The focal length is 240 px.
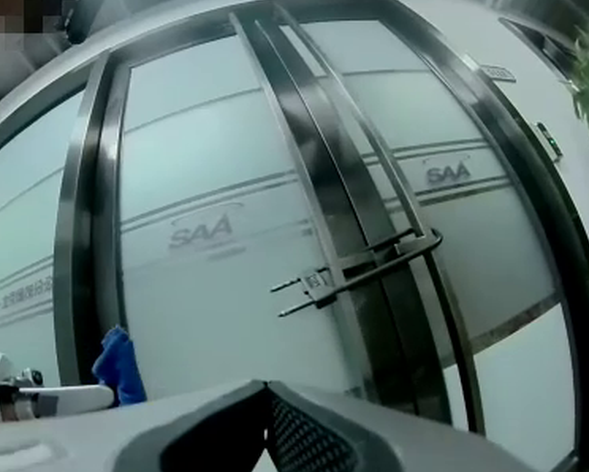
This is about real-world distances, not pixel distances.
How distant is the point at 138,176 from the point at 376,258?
0.782 meters

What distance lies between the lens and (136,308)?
1.841 feet

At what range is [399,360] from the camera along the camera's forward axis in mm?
526

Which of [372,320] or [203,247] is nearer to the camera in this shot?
[372,320]

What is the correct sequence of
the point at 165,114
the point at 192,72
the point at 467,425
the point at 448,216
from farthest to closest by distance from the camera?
1. the point at 192,72
2. the point at 165,114
3. the point at 448,216
4. the point at 467,425

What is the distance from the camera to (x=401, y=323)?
0.559 metres

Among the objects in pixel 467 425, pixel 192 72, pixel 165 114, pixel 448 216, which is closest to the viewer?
pixel 467 425

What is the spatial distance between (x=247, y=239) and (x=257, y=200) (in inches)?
4.89

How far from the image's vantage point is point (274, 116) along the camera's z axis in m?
0.812

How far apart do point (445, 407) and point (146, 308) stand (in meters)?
0.851

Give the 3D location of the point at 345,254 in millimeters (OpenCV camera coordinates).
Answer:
(133, 46, 615)

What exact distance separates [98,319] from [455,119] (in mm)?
1444

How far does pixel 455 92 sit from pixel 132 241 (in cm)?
141.2

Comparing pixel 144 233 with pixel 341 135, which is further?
pixel 341 135

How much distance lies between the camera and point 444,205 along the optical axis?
70.6 centimetres

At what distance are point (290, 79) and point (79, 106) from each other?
915mm

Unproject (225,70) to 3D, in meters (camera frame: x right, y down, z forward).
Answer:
(-0.281, -0.730, 0.925)

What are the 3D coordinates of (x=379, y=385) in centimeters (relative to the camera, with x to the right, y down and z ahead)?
(21.4, 35.6, 50.3)

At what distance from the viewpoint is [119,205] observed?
67.7cm

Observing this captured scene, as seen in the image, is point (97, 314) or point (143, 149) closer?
point (97, 314)

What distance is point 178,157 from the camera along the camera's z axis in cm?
74.5

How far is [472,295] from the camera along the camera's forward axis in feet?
1.984

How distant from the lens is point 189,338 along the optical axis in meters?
0.541
